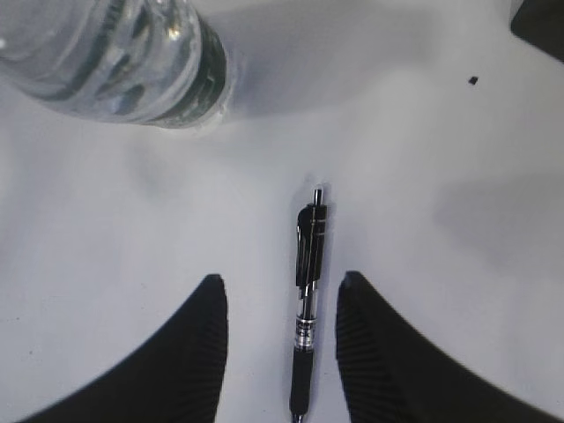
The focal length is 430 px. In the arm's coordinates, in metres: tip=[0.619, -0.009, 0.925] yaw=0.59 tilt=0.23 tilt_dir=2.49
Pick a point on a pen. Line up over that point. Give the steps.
Pen: pixel (312, 216)
Going straight down, the gripper lands at: (292, 191)
Error right in the image ≈ 0.011 m
Error up in the image ≈ -0.012 m
Image right, in the arm's axes = (cos(yaw), sin(yaw)) = (cos(0.59), sin(0.59)) = (0.831, 0.556)
Image up, in the arm's axes = (-sin(yaw), cos(yaw)) = (-0.556, 0.831)
Move = error right × image right + error up × image up = 0.011 × (0.831, 0.556) + (-0.012) × (-0.556, 0.831) = (0.016, -0.004) m
New position = tip + move = (0.619, -0.009) + (0.016, -0.004) = (0.635, -0.013) m
Distance to move = √(0.016² + (-0.004)²) = 0.016 m
Lined up already (within 0.02 m)? 0.016 < 0.02, so yes
